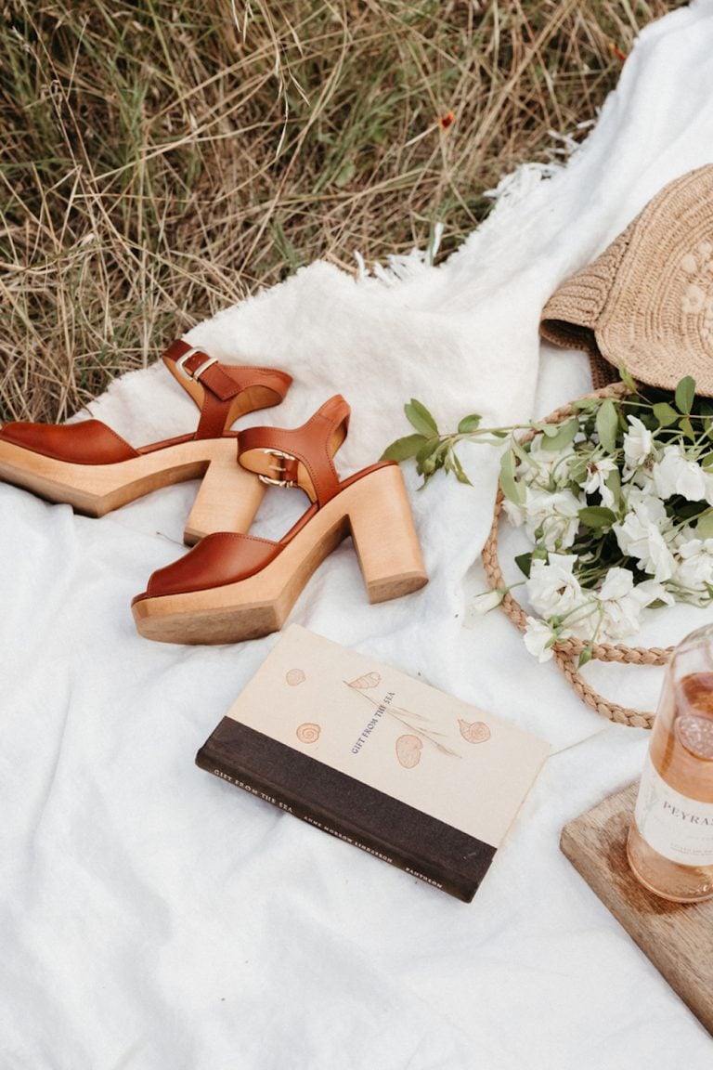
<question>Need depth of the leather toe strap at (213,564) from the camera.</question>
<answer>That's 90.6 cm.</answer>
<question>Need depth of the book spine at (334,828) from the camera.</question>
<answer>That's 82.3 cm.</answer>
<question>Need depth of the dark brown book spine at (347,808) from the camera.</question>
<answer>That's 82.3 cm.</answer>
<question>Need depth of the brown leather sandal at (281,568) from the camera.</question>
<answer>That's 92.3 cm.</answer>
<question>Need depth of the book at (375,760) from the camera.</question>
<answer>That's 84.1 cm.</answer>
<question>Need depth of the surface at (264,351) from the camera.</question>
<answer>That's 104.7 cm.</answer>
